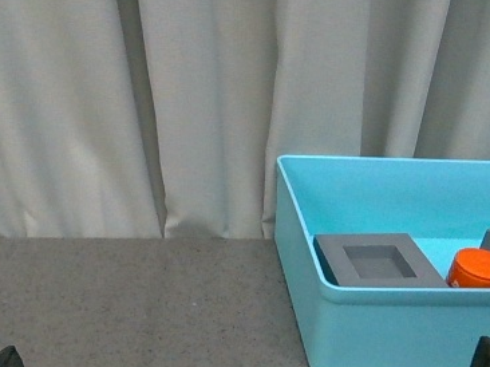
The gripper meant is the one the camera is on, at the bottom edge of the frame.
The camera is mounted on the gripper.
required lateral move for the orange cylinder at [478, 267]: right
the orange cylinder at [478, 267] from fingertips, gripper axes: right 0.25 m, down 0.18 m, forward 0.33 m
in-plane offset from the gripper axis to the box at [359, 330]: right 0.12 m, down 0.19 m
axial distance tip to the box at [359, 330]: 0.26 m
